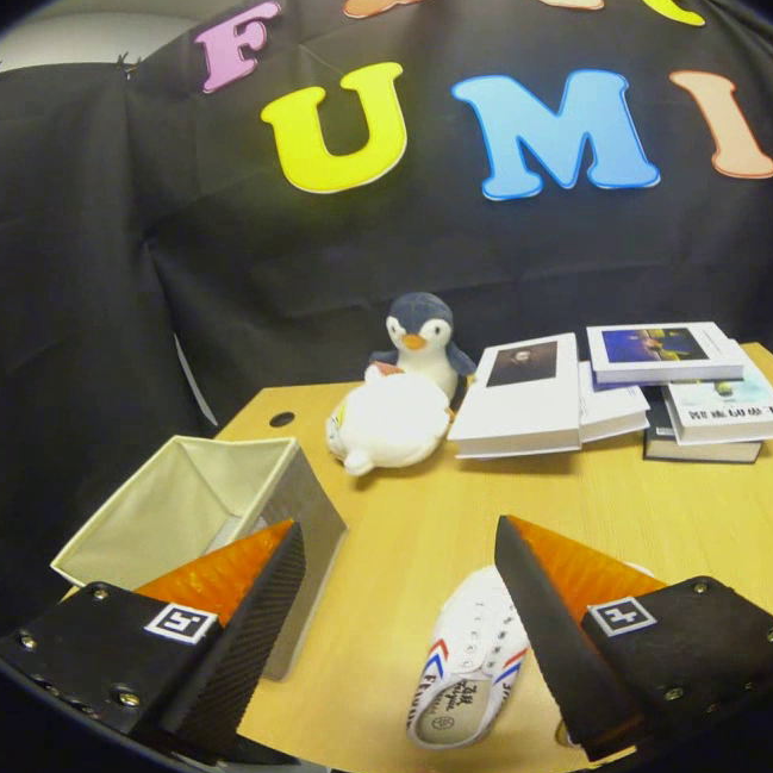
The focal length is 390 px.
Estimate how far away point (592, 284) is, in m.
0.67
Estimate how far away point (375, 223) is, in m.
0.74
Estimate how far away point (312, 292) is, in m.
0.86
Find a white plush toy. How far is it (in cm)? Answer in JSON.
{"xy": [390, 419], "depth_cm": 51.8}
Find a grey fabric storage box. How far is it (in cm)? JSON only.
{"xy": [214, 491], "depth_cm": 45.7}
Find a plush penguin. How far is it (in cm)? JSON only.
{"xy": [421, 324], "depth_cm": 58.1}
